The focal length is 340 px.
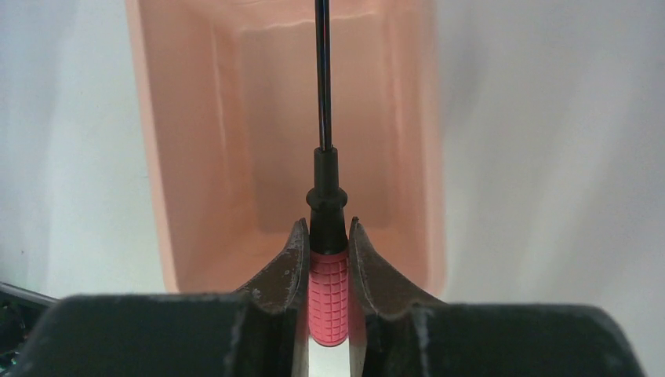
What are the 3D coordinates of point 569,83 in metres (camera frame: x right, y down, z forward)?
(0.243, -0.110, 0.347)

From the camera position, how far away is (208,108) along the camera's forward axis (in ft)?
1.069

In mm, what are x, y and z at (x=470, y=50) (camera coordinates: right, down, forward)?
(141, -144, 349)

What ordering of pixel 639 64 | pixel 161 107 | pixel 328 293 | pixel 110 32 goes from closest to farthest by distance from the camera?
1. pixel 328 293
2. pixel 161 107
3. pixel 639 64
4. pixel 110 32

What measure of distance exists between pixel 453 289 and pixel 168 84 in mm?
355

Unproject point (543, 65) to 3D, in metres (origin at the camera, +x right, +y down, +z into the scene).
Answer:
(0.215, -0.128, 0.346)

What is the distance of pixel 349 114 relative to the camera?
1.208 ft

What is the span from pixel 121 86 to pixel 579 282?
561 millimetres

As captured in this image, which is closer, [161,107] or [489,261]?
[161,107]

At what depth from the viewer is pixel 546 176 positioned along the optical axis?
0.361 m

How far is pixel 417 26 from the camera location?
23.6 cm

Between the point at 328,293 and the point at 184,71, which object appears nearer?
the point at 328,293

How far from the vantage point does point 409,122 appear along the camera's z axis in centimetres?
36.3

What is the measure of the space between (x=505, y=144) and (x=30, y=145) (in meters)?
0.547

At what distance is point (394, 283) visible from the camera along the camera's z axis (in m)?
0.082

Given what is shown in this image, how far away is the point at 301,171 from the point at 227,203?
0.286 feet

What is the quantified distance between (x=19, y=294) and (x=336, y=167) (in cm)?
52.2

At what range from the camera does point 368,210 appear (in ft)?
1.251

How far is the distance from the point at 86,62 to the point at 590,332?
0.489m

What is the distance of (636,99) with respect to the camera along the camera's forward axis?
34.4 cm

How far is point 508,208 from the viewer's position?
0.369 meters

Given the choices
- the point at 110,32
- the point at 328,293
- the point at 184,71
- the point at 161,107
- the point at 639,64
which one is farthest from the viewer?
the point at 110,32
